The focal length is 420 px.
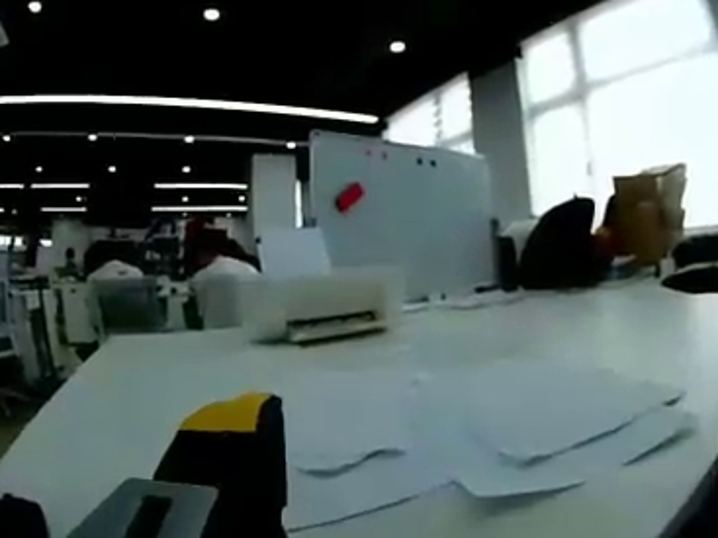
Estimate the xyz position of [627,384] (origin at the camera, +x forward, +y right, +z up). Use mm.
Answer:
(388, 293, -145)

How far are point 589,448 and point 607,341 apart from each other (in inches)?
15.21

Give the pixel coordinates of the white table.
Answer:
(615,329)

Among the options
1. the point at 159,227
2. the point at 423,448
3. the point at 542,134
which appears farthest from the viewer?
the point at 159,227

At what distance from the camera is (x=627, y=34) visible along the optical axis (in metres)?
2.163

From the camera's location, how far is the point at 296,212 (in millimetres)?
6494

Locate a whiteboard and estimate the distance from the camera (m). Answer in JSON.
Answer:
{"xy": [400, 212], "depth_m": 1.554}

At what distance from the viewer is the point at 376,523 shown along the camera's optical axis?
24.4cm

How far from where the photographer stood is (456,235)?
5.606 feet

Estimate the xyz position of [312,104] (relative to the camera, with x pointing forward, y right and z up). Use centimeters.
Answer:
(462.8, -64.0, 188.7)

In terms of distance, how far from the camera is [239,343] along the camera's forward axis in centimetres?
93.6

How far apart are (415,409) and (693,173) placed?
2.534 m

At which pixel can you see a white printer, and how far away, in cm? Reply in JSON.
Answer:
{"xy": [321, 306], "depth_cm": 103.1}

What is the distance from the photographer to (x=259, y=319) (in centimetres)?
95.7

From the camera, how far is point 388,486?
0.292m

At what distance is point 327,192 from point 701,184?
2211mm

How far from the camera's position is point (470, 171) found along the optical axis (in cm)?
175.6

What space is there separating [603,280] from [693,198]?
126.6cm

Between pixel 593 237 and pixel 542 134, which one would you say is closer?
pixel 593 237

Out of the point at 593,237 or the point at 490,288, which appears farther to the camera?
the point at 490,288
